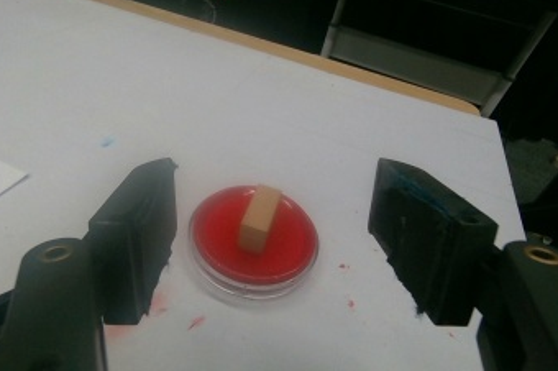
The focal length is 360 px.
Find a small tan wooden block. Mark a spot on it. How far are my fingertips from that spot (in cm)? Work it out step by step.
Where the fingertips would meet: at (273, 194), depth ≈ 11.2 cm
Small tan wooden block: at (260, 217), depth ≈ 19.5 cm
Forward = object depth - fingertip depth = 19.5 - 11.2 = 8.3 cm
Right of the fingertips ≈ -0.1 cm
Down from the fingertips ≈ 1.7 cm
Distance = √(forward² + right² + down²) = √(8.3² + (-0.1)² + 1.7²) = 8.5 cm
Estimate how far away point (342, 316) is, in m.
0.201
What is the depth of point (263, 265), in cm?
19.9
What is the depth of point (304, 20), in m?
1.715
